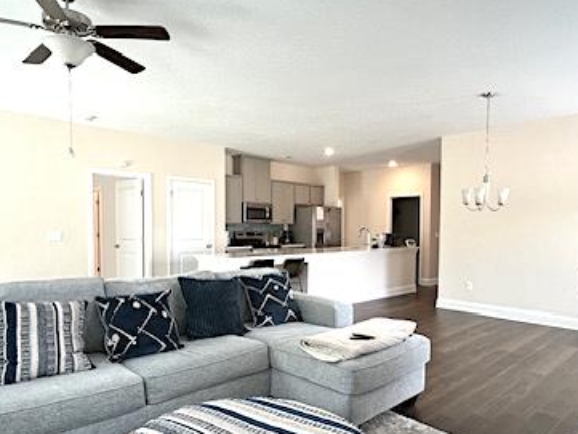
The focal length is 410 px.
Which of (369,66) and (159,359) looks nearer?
(159,359)

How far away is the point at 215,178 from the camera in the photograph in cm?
712

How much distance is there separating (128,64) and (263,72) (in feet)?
4.37

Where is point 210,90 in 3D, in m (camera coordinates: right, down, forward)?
(-0.79, -1.25, 4.28)

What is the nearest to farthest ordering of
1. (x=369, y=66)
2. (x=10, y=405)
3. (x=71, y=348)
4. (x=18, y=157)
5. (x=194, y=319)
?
(x=10, y=405), (x=71, y=348), (x=194, y=319), (x=369, y=66), (x=18, y=157)

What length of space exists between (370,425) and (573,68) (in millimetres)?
3384

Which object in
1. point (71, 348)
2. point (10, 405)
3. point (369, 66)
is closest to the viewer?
point (10, 405)

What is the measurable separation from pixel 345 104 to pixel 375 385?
318 cm

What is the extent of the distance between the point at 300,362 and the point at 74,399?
1.27 m

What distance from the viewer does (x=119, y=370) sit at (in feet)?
7.24

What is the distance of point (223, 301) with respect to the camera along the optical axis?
298cm

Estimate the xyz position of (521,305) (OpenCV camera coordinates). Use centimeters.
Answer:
(314, 121, 548)

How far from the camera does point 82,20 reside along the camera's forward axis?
7.68 ft

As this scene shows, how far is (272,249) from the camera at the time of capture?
319 inches

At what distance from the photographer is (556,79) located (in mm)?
3885

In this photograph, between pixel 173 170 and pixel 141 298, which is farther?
pixel 173 170

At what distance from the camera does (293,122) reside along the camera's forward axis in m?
5.45

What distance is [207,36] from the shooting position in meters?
3.14

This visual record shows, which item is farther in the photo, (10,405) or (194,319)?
(194,319)

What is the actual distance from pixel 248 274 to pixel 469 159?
4173mm

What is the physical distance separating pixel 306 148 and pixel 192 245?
2520mm

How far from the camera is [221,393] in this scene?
2.46m

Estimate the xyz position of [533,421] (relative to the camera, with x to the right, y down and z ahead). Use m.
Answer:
(1.60, 1.35, 2.59)
